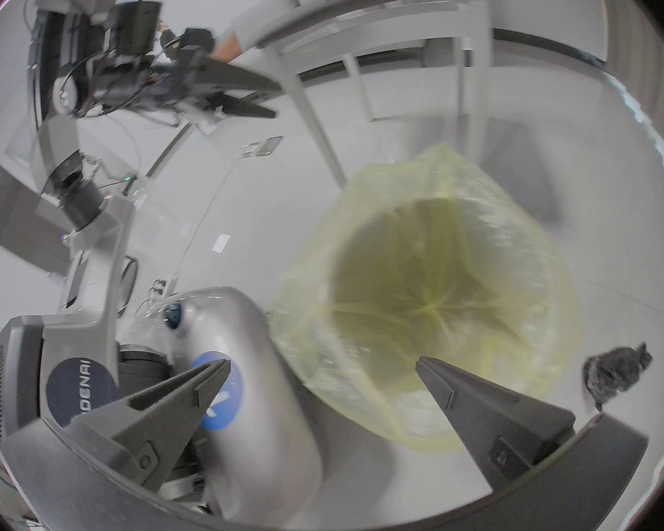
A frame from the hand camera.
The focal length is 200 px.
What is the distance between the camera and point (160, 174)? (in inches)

78.5 inches

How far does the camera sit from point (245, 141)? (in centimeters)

107.9 centimeters

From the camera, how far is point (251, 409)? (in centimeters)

18.1 centimeters

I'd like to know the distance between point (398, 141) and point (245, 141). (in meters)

0.983 meters

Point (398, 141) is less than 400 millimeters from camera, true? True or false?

false

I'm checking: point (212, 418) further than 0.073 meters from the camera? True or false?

true

